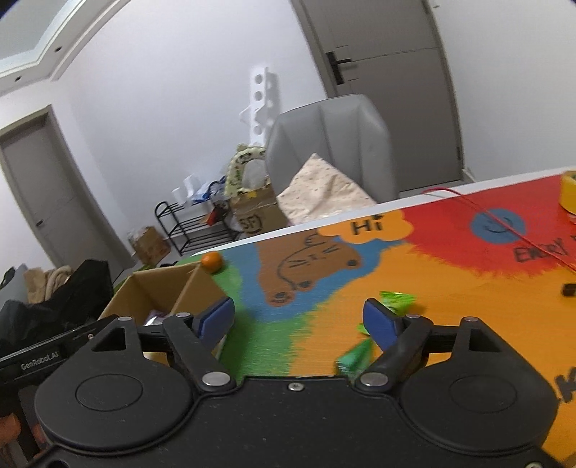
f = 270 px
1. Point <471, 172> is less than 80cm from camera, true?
No
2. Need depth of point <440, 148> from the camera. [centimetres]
167.1
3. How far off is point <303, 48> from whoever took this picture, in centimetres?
144.2
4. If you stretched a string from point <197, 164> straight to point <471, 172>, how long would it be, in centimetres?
208.6
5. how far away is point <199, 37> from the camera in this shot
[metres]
1.436
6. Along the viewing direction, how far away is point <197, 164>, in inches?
79.2
